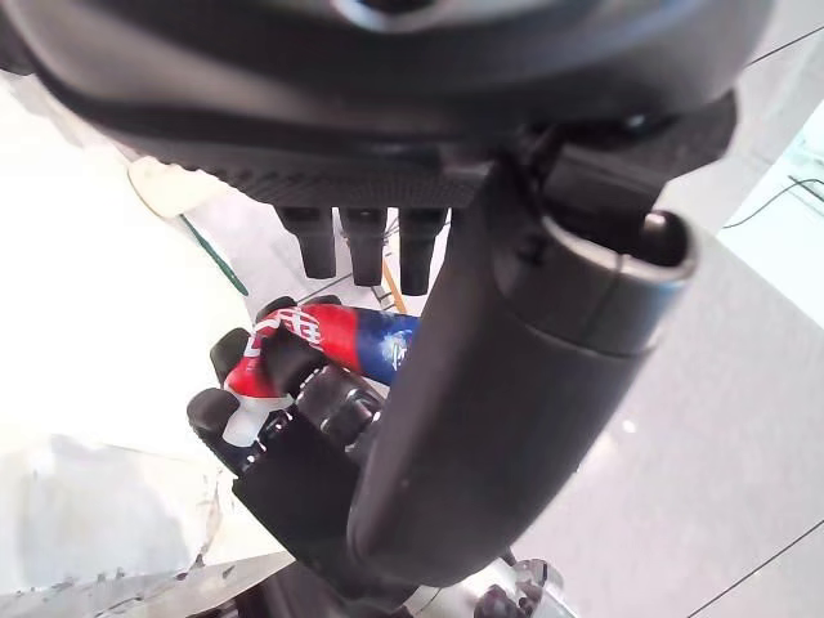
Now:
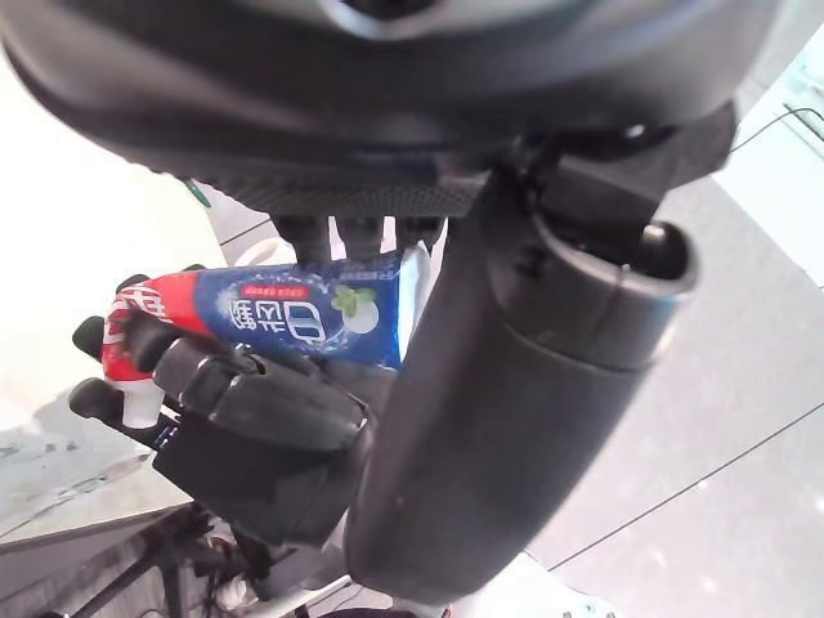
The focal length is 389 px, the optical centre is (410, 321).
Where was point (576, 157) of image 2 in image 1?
on the gripper
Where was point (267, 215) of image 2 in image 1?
moved
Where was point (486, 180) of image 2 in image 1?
on the gripper
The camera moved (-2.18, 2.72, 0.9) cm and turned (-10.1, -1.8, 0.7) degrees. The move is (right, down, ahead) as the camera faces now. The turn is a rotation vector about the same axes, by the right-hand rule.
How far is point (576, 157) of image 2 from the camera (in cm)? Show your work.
Match in image 1: it moves with the camera, so can't triangulate
Estimated depth ≈ 6.8 cm
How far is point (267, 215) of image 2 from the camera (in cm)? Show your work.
Match in image 1: it moved, so can't triangulate
Estimated depth ≈ 7.6 cm
